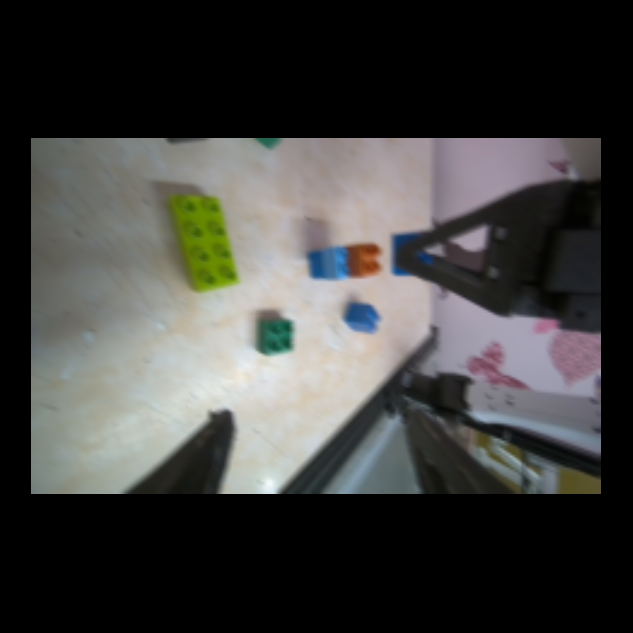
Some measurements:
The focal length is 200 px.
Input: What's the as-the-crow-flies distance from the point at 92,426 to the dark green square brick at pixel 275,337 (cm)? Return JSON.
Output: {"value_cm": 13.3}
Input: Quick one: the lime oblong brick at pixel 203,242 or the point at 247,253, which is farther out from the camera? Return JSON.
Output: {"value": "point at 247,253"}
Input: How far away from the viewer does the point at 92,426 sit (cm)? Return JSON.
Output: {"value_cm": 12.6}
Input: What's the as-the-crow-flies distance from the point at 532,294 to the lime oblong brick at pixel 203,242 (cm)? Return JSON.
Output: {"value_cm": 21.4}
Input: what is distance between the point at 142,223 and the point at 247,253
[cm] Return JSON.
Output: {"value_cm": 7.7}
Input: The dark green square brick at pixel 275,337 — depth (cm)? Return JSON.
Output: {"value_cm": 19.9}
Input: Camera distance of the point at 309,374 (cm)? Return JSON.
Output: {"value_cm": 26.5}
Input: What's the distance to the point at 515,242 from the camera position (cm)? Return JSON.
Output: {"value_cm": 11.1}
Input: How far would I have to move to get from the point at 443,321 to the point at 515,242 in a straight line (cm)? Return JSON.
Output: {"value_cm": 70.6}
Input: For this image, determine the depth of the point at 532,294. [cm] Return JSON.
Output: {"value_cm": 11.3}
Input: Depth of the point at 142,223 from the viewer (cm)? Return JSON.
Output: {"value_cm": 13.7}
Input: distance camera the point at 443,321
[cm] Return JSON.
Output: {"value_cm": 72.2}
